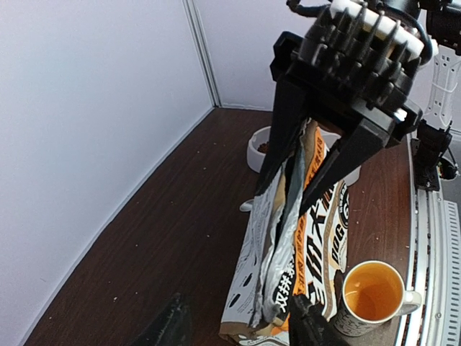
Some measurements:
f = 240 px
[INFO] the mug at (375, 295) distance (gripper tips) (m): 0.349
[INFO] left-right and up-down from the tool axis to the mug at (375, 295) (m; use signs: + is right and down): 0.224, 0.218
